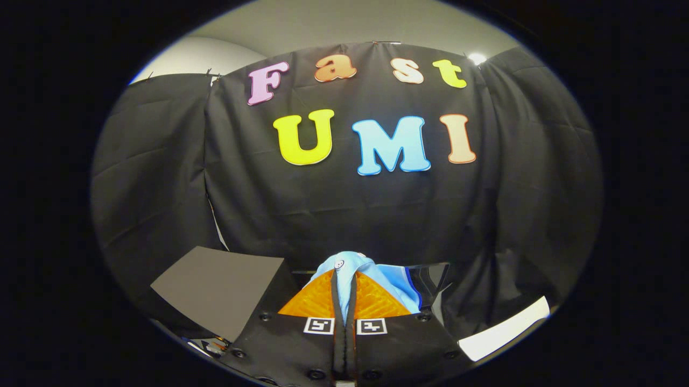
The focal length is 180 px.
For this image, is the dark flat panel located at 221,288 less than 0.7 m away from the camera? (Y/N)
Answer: Y
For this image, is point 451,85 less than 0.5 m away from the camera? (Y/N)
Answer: N
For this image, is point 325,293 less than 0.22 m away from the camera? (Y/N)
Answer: Y
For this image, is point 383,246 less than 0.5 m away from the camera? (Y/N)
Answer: N
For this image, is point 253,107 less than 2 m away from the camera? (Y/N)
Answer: Y
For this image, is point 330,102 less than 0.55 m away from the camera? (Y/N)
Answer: N
